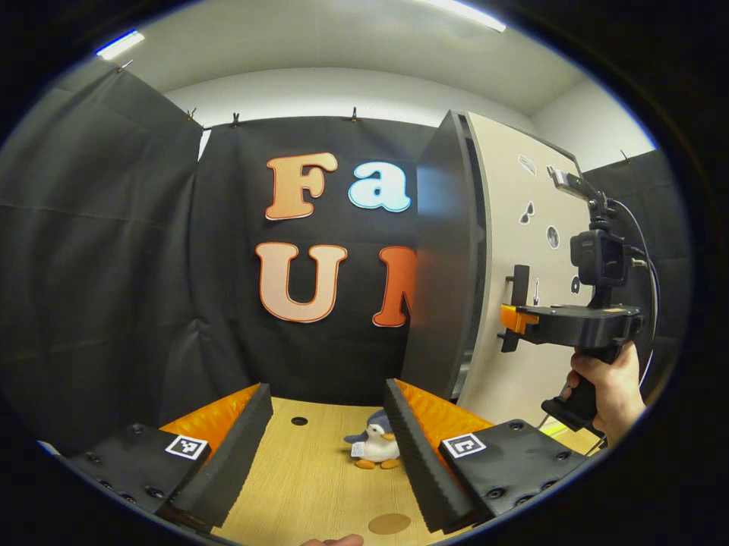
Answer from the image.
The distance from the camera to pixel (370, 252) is 83.3 centimeters.
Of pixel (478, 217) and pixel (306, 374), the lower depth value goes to pixel (478, 217).
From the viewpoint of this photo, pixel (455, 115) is 38.0 centimeters away.
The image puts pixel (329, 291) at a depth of 81.6 centimeters.
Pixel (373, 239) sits 84.1 centimeters from the camera.
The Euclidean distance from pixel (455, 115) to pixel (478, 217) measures 26.3 centimeters.
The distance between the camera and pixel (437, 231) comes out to 54.2 centimeters.
